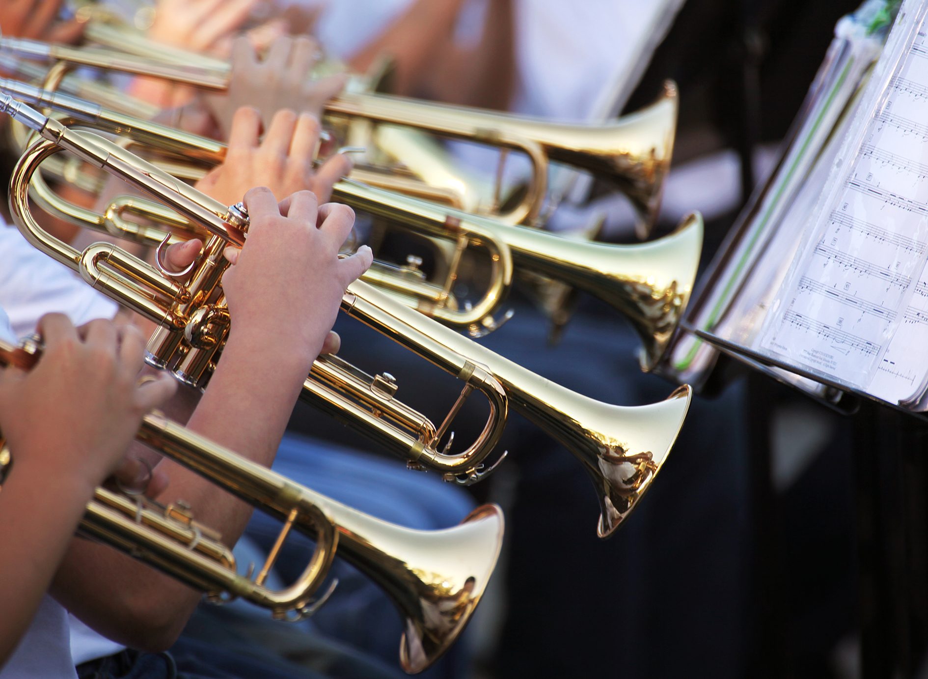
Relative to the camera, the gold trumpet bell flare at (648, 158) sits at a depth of 105.7 centimetres.
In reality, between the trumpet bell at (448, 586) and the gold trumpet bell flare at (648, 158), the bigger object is the gold trumpet bell flare.
